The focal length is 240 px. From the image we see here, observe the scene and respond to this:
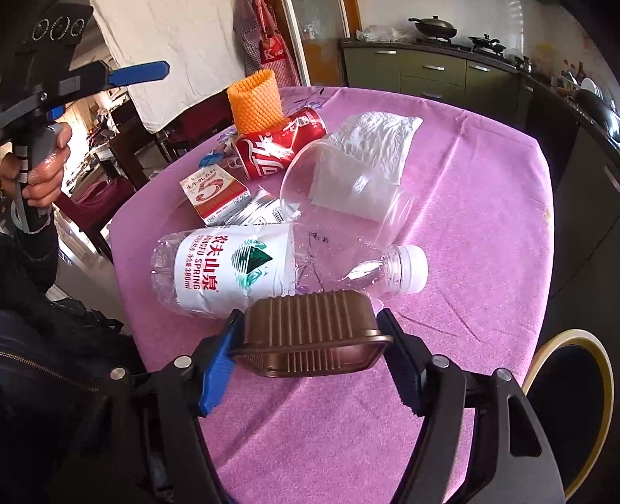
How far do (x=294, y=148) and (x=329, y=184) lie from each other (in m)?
0.090

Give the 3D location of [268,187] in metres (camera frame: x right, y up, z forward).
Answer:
(-0.044, 0.076, 0.256)

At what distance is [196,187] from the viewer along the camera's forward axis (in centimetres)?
23.7

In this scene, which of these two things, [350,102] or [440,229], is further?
[350,102]

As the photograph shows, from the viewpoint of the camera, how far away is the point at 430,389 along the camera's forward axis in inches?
2.49

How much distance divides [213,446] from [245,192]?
0.688ft

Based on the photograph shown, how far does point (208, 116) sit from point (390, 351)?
73.90 inches

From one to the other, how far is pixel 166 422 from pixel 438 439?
0.239 ft

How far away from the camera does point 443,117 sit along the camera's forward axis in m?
0.294

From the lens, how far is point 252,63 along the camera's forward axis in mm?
1005

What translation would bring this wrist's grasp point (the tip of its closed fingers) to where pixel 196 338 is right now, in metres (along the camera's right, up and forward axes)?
(-0.086, -0.026, 0.031)

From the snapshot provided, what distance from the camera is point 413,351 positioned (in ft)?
0.255

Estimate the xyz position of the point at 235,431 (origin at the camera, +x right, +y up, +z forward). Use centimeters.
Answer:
(-4.5, -11.0, 11.5)

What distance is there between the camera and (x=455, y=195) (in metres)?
0.199

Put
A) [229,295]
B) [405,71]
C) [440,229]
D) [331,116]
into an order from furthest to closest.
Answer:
[405,71] → [331,116] → [440,229] → [229,295]

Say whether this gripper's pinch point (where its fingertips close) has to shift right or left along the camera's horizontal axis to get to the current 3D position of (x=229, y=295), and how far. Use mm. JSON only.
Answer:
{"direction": "left", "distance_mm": 45}

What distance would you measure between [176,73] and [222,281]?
120.4 cm

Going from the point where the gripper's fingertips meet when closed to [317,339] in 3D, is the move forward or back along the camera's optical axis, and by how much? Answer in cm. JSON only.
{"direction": "back", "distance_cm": 4.4}

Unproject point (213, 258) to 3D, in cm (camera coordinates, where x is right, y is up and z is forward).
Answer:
(-5.5, -0.1, 13.1)

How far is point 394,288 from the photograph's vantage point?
14.8 centimetres

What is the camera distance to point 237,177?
0.926 ft

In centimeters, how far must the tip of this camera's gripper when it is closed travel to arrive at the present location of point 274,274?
3.3

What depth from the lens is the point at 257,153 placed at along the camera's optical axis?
9.91 inches

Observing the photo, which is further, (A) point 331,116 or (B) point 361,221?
(A) point 331,116

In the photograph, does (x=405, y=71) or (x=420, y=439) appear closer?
(x=420, y=439)

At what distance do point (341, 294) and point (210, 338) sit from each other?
0.058 m

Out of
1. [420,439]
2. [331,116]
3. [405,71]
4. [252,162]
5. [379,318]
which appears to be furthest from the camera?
[405,71]
